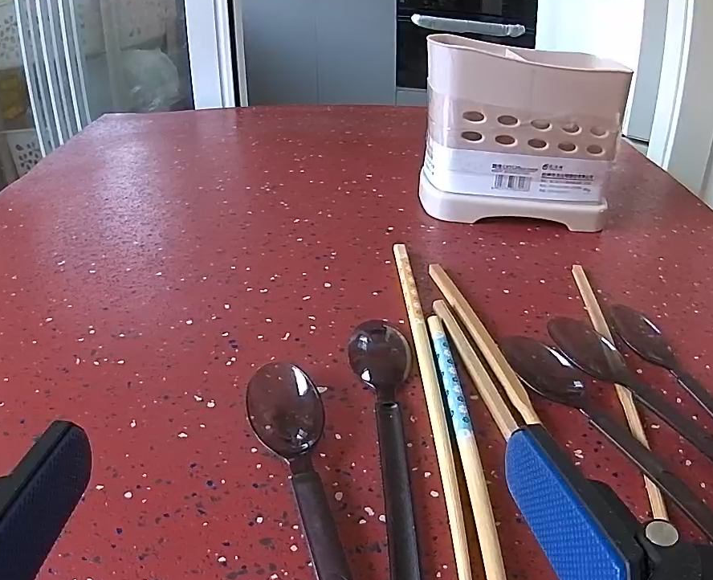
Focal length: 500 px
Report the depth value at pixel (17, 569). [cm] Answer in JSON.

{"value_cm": 6.0}

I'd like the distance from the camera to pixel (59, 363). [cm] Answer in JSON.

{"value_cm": 23.1}

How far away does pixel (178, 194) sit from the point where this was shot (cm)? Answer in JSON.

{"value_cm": 40.6}

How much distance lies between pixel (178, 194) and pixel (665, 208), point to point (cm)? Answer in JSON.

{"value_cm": 45.9}

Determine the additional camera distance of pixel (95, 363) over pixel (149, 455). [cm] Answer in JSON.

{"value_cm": 4.4}

